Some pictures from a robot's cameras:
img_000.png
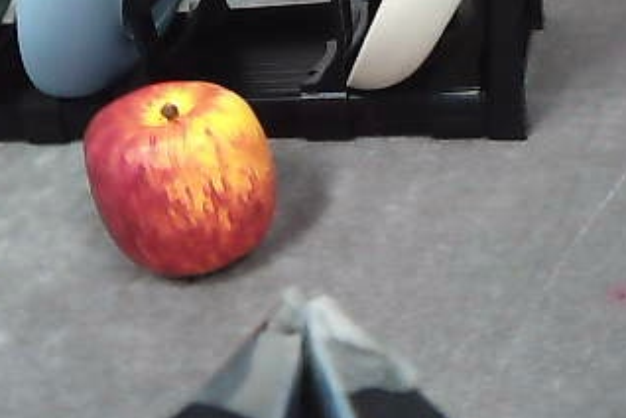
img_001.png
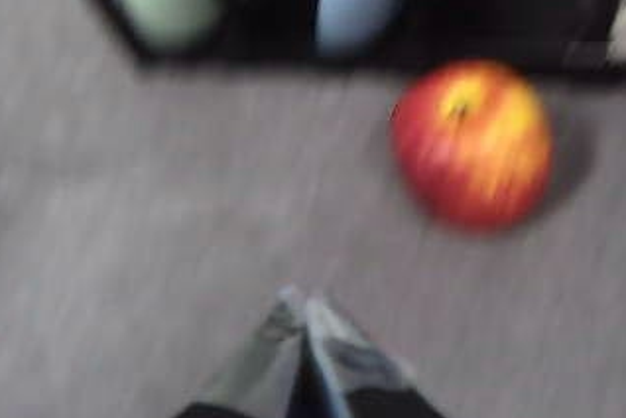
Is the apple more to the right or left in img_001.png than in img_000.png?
Right.
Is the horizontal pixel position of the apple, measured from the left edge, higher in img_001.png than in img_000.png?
Yes.
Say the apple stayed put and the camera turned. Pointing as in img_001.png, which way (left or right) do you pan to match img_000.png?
Right.
